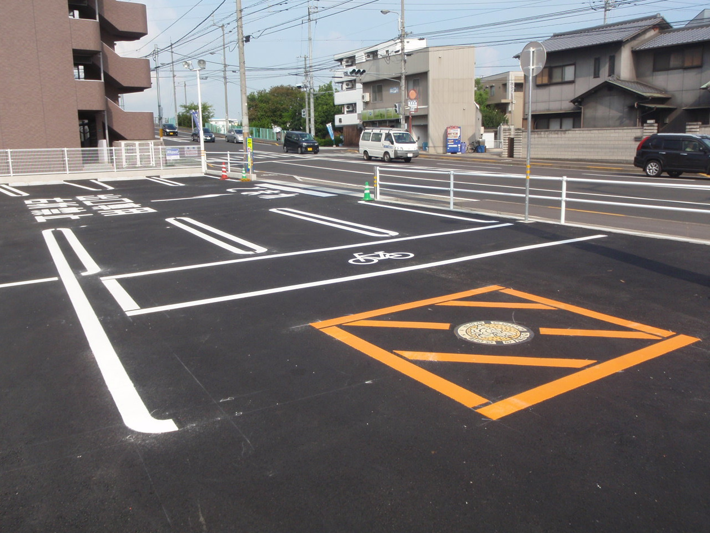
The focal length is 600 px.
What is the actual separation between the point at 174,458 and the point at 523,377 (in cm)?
273

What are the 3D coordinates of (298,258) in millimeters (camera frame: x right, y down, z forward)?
(-903, -130, 9641)

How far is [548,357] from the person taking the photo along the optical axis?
5.25 m

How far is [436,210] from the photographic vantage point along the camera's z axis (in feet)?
48.2

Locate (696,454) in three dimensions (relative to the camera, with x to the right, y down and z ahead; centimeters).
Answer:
(207, 114, 363)

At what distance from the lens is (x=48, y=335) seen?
6.13 m

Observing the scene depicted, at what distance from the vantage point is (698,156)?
80.5ft

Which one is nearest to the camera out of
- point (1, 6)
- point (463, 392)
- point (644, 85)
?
point (463, 392)

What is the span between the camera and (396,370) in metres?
5.03

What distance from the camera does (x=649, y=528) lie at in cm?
300

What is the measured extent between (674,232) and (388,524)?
11.5 metres

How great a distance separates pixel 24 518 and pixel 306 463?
1528 millimetres

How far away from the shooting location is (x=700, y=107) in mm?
35688

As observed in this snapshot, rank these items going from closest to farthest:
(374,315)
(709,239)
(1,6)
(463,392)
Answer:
(463,392) → (374,315) → (709,239) → (1,6)

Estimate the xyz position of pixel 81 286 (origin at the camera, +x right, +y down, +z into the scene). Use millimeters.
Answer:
(-3749, 270, 8203)

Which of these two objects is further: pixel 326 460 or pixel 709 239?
pixel 709 239

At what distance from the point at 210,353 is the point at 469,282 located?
3.69 metres

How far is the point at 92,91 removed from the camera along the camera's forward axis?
30844 millimetres

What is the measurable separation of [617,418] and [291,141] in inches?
1903

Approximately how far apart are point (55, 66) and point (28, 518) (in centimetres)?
3158

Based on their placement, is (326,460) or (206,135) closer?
(326,460)

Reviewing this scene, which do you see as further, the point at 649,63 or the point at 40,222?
the point at 649,63

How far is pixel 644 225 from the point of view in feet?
44.1
